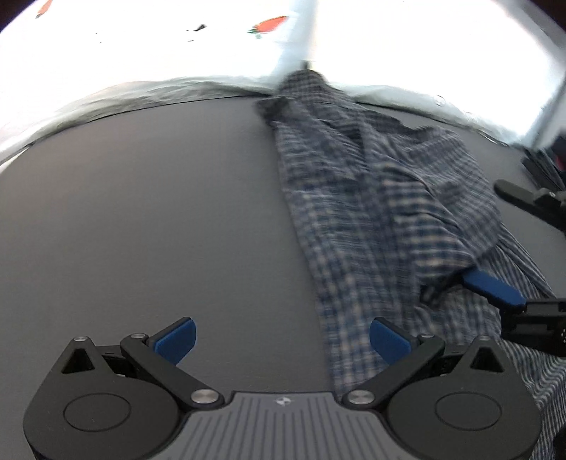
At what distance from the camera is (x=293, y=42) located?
14.59 inches

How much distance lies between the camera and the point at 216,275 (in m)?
0.227

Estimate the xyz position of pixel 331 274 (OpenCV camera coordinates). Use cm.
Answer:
(4.1, 1.6, 21.7)

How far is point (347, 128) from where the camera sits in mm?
333

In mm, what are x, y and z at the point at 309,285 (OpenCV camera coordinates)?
(23, 27, 229)

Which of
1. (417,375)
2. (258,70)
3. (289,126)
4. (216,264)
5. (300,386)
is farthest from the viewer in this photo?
(258,70)

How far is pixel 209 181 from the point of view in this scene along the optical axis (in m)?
0.297

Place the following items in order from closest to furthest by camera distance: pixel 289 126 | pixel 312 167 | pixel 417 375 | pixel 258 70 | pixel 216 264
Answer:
pixel 417 375, pixel 216 264, pixel 312 167, pixel 289 126, pixel 258 70

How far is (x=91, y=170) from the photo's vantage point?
0.307 metres

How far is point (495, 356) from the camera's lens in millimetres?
65

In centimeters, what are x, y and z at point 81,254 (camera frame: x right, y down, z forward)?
(-21.7, -0.1, 22.5)

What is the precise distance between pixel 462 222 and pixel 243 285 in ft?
0.812

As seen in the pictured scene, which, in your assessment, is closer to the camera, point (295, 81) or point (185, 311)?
point (185, 311)

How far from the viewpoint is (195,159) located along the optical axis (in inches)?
12.70

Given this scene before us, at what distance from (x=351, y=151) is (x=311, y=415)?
307mm

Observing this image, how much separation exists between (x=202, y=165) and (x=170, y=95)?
0.265 meters

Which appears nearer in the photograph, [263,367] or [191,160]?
[263,367]

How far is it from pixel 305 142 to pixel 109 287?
28.2 cm

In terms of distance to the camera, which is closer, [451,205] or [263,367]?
[263,367]

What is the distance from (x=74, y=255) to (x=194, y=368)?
0.188 m

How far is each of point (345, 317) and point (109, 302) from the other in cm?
20.7

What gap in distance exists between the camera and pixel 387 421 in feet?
0.162

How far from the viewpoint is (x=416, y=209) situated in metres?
0.227
